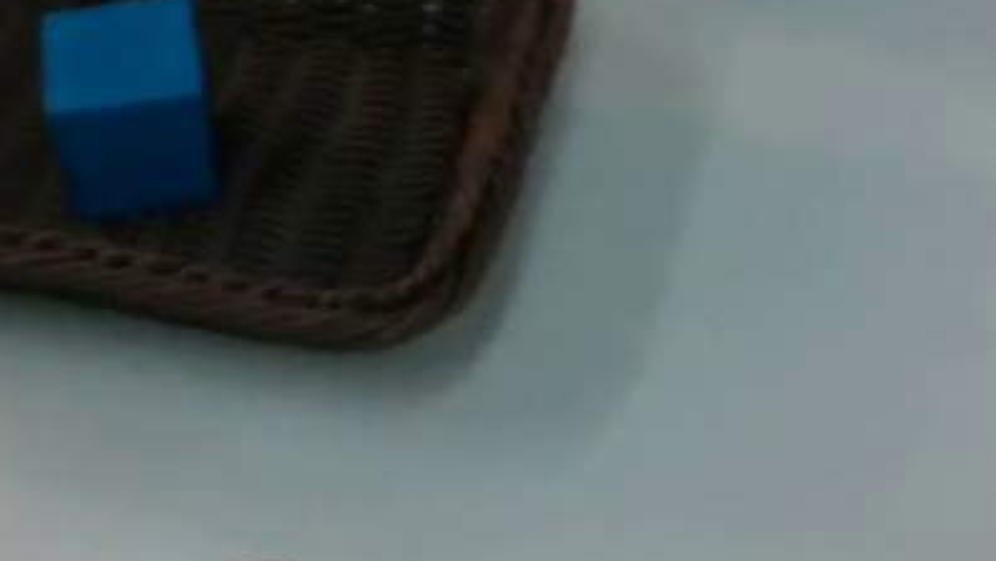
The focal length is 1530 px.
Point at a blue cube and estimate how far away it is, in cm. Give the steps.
Position in the image: (121, 64)
Edges: (113, 4), (141, 213)
Apparent size = √((141 − 113)² + (213 − 4)²) = 211 px
Actual size ≈ 7.0 cm
Depth = focal length × actual size / apparent size = 1530 × 7.0 / 211 = 50.8 cm
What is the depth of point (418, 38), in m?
0.558
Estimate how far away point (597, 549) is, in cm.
43.6
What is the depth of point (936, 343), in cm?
47.7
